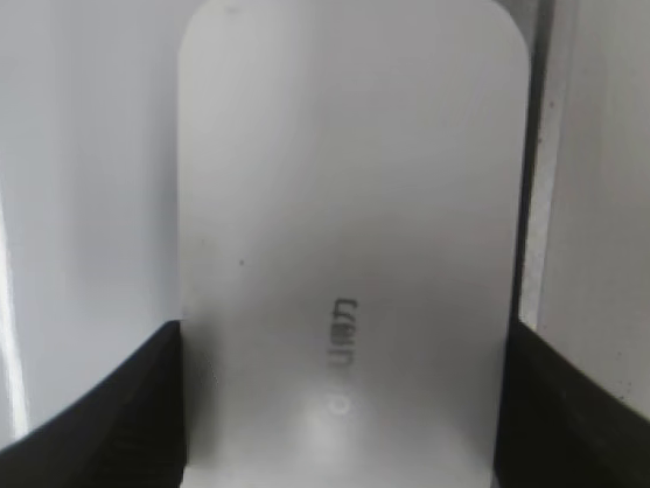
Find the depth of the eraser seen at x=342, y=211. Report lengths in centimeters.
roughly 10.2 cm
Find the depth of point x=613, y=483. Report lengths in centimeters.
roughly 6.7 cm
Find the depth of point x=538, y=426. Report lengths in centimeters.
roughly 9.0 cm
Find the depth of point x=7, y=19. Report lengths in centimeters.
roughly 13.5 cm
